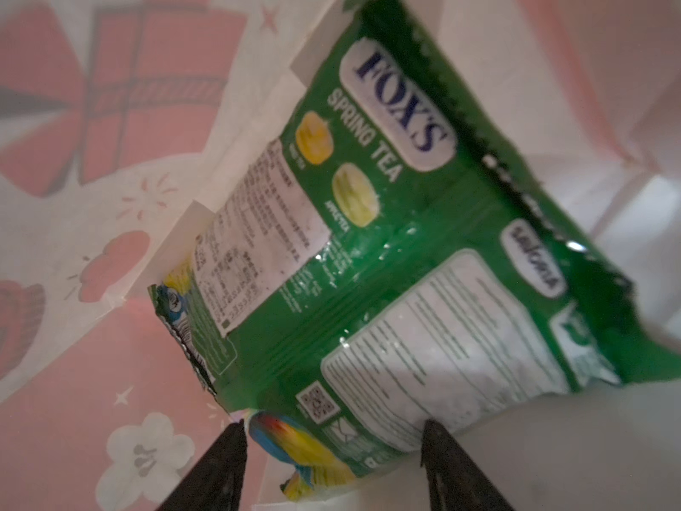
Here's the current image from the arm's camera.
Question: What's the camera depth reading for the point at 384,121?
1: 5.4 inches
2: 9.7 inches
3: 3.0 inches
Answer: 3

Question: If I'm looking through this camera, how far away is the point at 339,121?
1: 6.3 inches
2: 3.2 inches
Answer: 2

Question: From the camera, how far is the point at 624,375?
1: 2.3 inches
2: 3.3 inches
3: 1.6 inches
Answer: 2

Question: How far would I have to move to get from the point at 339,121 to the point at 624,375 in a straight line?
1: 8.9 inches
2: 40.8 inches
3: 19.0 inches
4: 4.2 inches
Answer: 4

Question: Estimate how far from the lens the point at 464,466 is.
1: 2.7 inches
2: 1.7 inches
Answer: 1

Question: The point at 208,473 is less than 1 inch from camera, true?
1: No
2: Yes
Answer: 1

Question: Range to the point at 470,485?
1: 4.8 inches
2: 2.5 inches
Answer: 2

Question: Taking depth into account, what's the distance between the point at 208,473 and the point at 464,466?
1: 5.4 inches
2: 11.8 inches
3: 2.5 inches
4: 1.1 inches
Answer: 3

